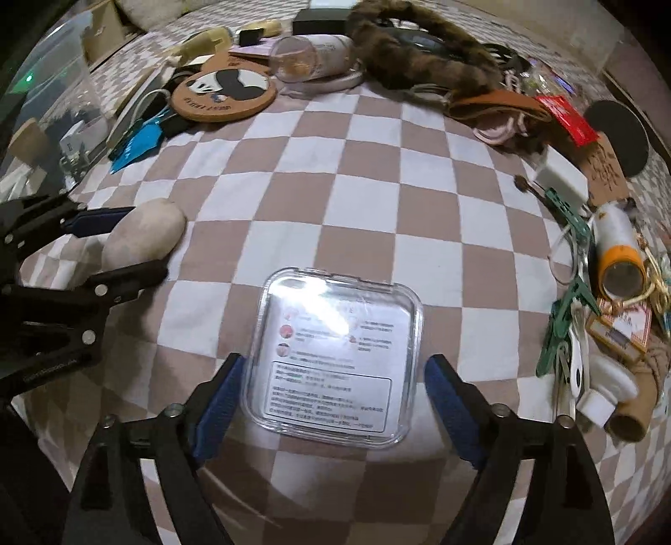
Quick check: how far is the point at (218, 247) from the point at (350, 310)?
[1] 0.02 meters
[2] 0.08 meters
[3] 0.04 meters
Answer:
2
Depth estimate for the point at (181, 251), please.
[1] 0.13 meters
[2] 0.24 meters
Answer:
1
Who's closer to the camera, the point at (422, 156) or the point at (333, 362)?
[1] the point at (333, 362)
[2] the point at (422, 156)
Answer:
1
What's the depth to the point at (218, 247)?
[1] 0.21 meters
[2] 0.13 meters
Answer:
2
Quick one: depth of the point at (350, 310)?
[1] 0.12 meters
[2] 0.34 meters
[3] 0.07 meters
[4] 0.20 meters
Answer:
1
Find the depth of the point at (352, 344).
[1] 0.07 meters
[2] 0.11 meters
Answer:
2
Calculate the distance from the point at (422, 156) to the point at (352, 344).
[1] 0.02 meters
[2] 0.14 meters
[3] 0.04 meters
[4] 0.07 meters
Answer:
2
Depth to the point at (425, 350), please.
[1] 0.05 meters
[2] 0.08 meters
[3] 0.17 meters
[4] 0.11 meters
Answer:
4
